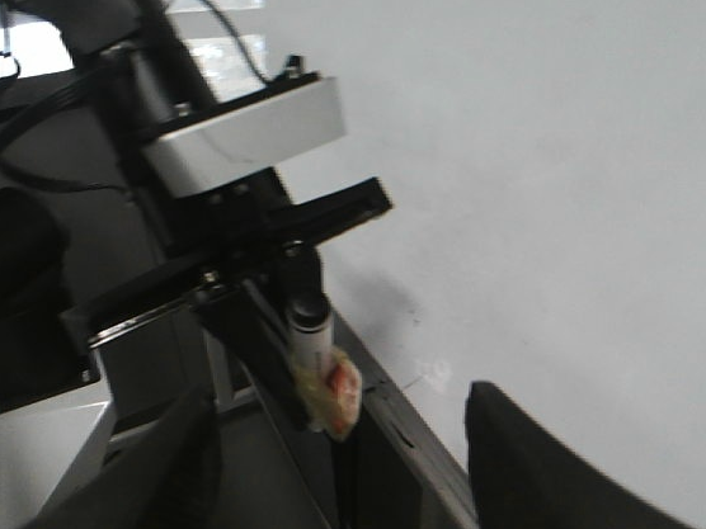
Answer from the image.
(1) In the actual world, the spot at pixel <74, 81> is how far from the spot at pixel <288, 319>?
Solution: About 142 mm
(2) depth from camera for the spot at pixel <145, 70>
Solution: About 259 mm
(3) If I'm looking through this camera, how far away is the spot at pixel <145, 297>?
Solution: About 266 mm
(4) Estimate how far from the lens the spot at pixel <116, 67> is.
Solution: About 259 mm
(5) Not the pixel distance, the real one: how far is the spot at pixel <193, 414> from the spot at pixel <116, 67>?
Solution: About 207 mm
